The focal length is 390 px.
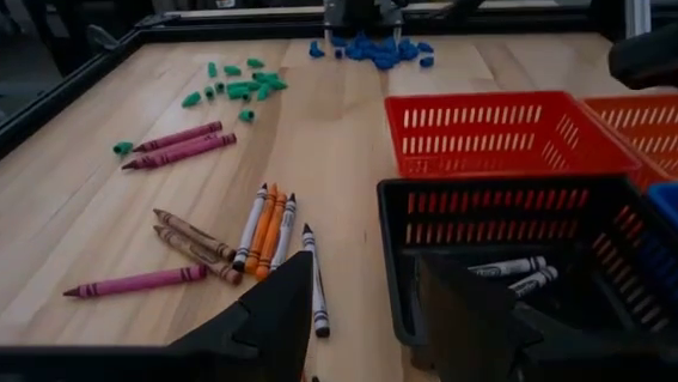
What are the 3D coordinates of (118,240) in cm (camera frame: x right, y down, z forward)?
(-16.8, 3.8, 29.2)

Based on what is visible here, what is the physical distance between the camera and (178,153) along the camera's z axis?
0.373 meters

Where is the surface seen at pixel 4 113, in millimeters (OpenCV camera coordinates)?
(-1934, -449, 2215)

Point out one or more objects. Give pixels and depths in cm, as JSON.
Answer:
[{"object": "wooden table", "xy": [59, 236], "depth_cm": 29.8}]

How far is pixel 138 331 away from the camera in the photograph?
0.756 feet

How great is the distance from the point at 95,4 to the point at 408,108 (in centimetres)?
286.3

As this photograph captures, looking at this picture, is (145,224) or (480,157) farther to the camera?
(480,157)

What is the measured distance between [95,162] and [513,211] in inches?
14.83

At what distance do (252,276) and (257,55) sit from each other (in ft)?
1.365

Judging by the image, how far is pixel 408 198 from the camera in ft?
0.818

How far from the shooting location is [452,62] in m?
0.530

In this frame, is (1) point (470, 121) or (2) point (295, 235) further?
(1) point (470, 121)

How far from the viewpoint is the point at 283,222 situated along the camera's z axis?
0.289 meters

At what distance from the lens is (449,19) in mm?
606

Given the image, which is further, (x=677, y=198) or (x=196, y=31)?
(x=196, y=31)

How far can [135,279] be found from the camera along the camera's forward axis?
0.832 feet

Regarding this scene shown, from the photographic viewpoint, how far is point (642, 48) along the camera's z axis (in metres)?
0.223

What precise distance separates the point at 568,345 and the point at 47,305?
29.9cm
